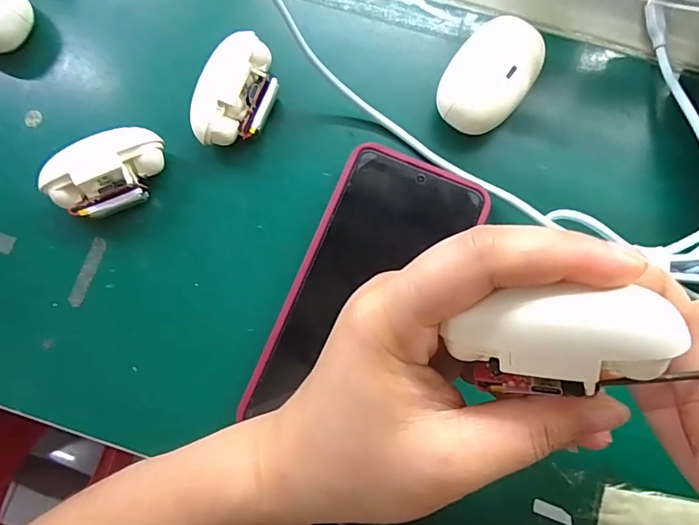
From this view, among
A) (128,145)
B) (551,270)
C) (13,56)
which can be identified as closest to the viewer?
(551,270)

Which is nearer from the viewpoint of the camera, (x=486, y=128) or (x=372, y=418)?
(x=372, y=418)

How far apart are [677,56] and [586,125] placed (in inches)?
2.96

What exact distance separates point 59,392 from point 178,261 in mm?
94

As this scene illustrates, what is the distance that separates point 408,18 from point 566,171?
131mm

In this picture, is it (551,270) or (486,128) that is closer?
(551,270)

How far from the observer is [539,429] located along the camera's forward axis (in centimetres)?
14.1

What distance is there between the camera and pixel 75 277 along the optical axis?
0.854ft

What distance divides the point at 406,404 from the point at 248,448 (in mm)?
69

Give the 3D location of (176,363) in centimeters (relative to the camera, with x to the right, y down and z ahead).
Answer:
(-9.5, 5.5, 25.6)

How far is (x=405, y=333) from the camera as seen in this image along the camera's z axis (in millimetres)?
136

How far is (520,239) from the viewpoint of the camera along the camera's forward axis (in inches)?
4.95

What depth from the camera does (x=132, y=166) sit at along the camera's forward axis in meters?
0.250

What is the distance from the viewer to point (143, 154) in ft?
0.815

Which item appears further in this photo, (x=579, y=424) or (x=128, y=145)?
(x=128, y=145)

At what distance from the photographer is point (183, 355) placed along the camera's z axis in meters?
0.256

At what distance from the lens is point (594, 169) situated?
267 millimetres

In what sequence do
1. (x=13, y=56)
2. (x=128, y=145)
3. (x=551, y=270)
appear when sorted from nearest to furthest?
(x=551, y=270)
(x=128, y=145)
(x=13, y=56)

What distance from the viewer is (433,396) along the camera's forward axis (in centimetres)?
14.5

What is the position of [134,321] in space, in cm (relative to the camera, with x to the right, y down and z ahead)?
(-11.9, 3.2, 25.9)

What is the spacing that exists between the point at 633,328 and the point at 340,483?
0.095 m

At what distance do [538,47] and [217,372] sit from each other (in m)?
0.248

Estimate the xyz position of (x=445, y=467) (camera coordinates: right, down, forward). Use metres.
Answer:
(0.028, 0.060, 0.137)
